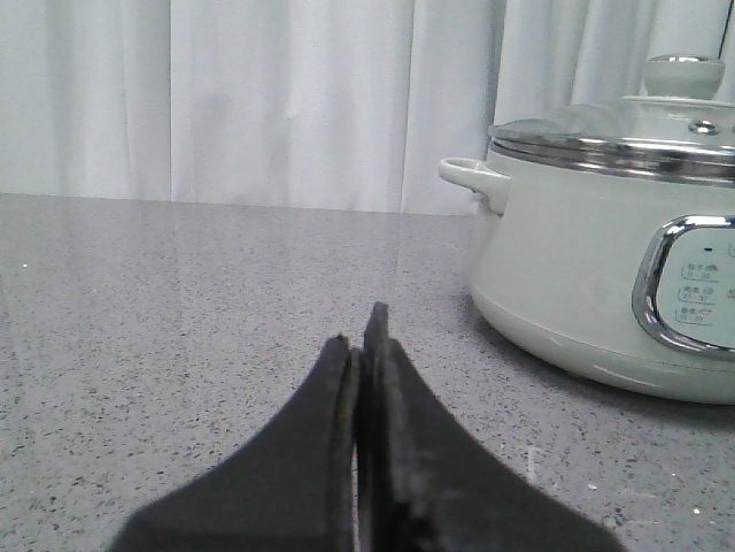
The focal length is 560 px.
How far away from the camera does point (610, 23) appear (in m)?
0.721

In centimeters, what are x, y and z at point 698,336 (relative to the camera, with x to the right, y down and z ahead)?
(16.6, 4.3, 28.6)

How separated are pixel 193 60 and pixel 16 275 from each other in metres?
0.357

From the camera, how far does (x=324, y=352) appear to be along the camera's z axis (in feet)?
0.382

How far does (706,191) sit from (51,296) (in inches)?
17.69

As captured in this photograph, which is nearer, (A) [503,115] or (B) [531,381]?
(B) [531,381]

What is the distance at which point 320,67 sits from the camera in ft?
2.410

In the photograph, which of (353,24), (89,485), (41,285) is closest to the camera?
(89,485)

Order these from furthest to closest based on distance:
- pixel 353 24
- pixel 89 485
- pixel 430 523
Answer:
pixel 353 24 > pixel 89 485 > pixel 430 523

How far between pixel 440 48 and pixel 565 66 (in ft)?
0.553

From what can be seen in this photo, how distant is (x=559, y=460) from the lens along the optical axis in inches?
10.73

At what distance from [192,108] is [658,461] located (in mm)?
656

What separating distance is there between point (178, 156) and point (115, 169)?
8.8 centimetres

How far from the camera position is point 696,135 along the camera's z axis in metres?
0.298

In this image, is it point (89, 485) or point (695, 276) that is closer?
point (89, 485)

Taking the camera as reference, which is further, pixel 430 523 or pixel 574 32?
pixel 574 32

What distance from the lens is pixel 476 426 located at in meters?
0.297

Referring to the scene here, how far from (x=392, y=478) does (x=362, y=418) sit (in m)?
0.039

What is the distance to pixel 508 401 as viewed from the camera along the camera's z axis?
321 mm

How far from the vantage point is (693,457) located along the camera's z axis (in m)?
0.279

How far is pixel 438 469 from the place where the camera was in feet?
0.227

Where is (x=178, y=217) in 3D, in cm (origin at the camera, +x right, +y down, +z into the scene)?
(-23.5, -4.0, 69.9)

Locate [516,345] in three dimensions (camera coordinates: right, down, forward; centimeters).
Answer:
(10.3, 6.6, 39.2)
